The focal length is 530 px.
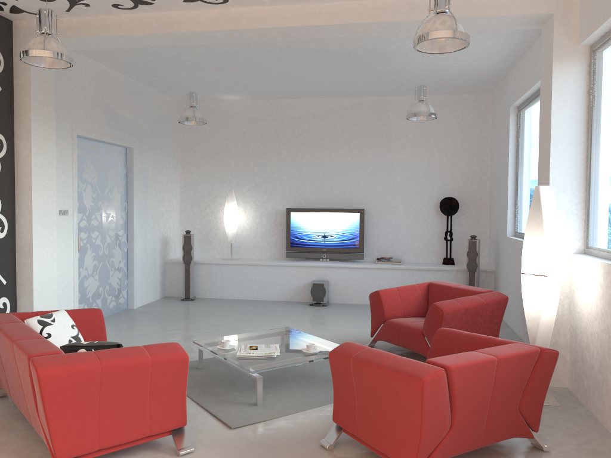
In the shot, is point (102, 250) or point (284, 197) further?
point (284, 197)

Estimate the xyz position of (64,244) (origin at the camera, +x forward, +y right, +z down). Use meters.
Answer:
(6.42, -2.93, 0.19)

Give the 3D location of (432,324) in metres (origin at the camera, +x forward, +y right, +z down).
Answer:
(5.04, 1.21, 0.91)

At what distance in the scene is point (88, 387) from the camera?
3.05 meters

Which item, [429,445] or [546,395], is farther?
[546,395]

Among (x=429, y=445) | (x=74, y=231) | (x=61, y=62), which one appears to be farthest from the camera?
(x=74, y=231)

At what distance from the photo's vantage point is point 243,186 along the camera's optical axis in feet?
31.5

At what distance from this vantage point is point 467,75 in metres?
7.60

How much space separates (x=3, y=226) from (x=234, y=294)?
427 centimetres

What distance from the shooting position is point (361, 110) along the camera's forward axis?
9.18 metres

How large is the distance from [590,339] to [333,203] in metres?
5.60

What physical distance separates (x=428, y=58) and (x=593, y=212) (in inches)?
125

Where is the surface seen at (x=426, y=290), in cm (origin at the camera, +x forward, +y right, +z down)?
(610, 140, 70)

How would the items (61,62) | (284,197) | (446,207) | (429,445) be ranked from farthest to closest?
1. (284,197)
2. (446,207)
3. (61,62)
4. (429,445)

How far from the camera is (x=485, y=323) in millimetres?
5289

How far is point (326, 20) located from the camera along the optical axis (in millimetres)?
4957

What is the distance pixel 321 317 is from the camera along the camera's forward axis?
7.63 metres

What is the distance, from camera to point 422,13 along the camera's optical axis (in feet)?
15.8

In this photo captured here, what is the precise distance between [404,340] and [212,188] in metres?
5.45

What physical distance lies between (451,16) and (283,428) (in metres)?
3.08

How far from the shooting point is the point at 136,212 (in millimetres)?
8207

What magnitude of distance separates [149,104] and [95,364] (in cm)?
631

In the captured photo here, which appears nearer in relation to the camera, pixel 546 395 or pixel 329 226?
pixel 546 395
